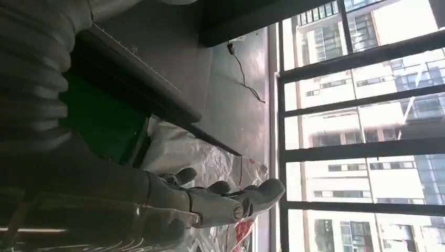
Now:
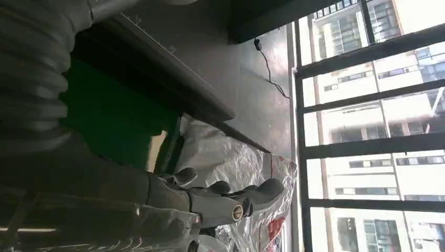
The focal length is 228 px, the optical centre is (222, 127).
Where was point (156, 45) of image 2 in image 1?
[116, 46]
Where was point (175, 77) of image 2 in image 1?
[137, 79]
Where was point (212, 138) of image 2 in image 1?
[179, 140]
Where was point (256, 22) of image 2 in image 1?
[226, 28]
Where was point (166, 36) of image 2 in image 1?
[128, 38]
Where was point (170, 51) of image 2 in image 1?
[133, 52]
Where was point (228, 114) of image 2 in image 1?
[194, 116]
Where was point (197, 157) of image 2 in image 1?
[162, 159]
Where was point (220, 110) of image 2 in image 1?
[186, 112]
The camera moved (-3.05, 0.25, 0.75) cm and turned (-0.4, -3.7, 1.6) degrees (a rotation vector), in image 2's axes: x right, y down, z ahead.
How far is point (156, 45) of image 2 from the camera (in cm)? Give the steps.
Match in image 1: (116, 46)
Lens distortion: small
With the camera's turn undone = (116, 46) rotated by (0.4, 3.7, -1.6) degrees = (131, 49)
Parallax in x = 131 - 156 = -25 px
Pixels from centre = 131 - 222 = -91 px
Depth = (focal length * move right - pixels from centre * move ahead) / parallax = (228 * (-3.05) - (-91) * 0.75) / (-25) = (-695.4 - (-68.25)) / (-25) = -627.15 / (-25) = 25.1 cm
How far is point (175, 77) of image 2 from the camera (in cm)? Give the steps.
Match in image 1: (137, 79)
Lens distortion: small
With the camera's turn undone = (137, 79) rotated by (0.4, 3.7, -1.6) degrees = (152, 81)
Parallax in x = 152 - 175 = -23 px
Pixels from centre = 152 - 222 = -70 px
Depth = (focal length * move right - pixels from centre * move ahead) / parallax = (228 * (-3.05) - (-70) * 0.75) / (-23) = (-695.4 - (-52.5)) / (-23) = -642.9 / (-23) = 28.0 cm
